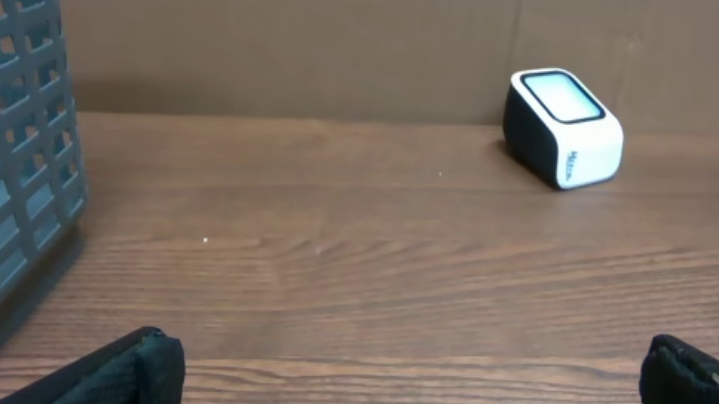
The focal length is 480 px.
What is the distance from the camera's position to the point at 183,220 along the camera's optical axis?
1.417ft

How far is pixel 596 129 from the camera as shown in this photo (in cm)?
46.1

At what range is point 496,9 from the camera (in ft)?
1.786

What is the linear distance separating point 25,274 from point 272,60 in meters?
0.375

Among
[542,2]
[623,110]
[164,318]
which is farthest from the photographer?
[623,110]

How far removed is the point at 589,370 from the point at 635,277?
0.113 meters

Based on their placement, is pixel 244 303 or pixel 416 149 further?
pixel 416 149

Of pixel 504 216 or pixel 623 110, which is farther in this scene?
pixel 623 110

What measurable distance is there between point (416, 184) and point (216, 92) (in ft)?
1.007

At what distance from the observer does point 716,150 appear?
558mm

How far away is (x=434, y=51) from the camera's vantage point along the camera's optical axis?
1.896 feet

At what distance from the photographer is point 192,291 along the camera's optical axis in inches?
14.01

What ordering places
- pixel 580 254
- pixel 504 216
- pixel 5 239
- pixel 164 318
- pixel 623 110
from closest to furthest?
1. pixel 5 239
2. pixel 164 318
3. pixel 580 254
4. pixel 504 216
5. pixel 623 110

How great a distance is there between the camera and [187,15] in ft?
1.908

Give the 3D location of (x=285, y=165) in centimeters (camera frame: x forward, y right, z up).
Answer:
(51.8, -7.6, 3.9)

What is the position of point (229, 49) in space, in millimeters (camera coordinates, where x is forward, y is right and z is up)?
(599, -157, 186)

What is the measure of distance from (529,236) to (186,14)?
46.4cm

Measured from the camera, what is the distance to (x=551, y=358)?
0.988ft

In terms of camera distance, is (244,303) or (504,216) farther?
(504,216)

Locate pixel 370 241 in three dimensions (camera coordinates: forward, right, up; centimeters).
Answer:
(40.6, 1.0, -3.3)

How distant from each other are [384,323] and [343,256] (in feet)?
0.255

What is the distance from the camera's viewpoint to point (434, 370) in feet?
0.971

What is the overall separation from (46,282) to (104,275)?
0.113 ft
